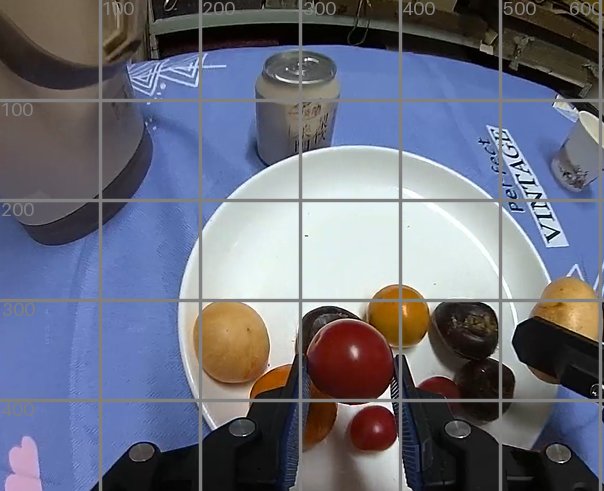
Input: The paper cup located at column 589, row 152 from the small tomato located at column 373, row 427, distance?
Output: Straight line: 14.0 inches.
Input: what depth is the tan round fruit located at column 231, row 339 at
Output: 6.7 inches.
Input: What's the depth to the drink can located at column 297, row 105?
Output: Around 8.9 inches.
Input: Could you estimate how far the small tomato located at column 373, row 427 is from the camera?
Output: The small tomato located at column 373, row 427 sits about 6.3 inches away.
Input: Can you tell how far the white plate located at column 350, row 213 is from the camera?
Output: Maybe 10.3 inches.
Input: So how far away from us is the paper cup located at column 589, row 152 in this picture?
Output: 10.3 inches or so.
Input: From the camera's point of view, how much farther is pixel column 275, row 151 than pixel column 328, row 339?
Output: It's 6.4 inches deeper.
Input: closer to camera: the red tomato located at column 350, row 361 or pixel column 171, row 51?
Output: The red tomato located at column 350, row 361 sits closer.
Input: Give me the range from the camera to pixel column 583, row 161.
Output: I'd estimate 10.8 inches.
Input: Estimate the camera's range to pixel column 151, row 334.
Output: Roughly 8.3 inches.
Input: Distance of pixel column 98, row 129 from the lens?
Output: Its depth is about 8.3 inches.
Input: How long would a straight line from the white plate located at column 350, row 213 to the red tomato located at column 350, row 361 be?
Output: Somewhere around 6.8 inches.
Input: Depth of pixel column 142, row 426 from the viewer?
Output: It's about 7.1 inches away.
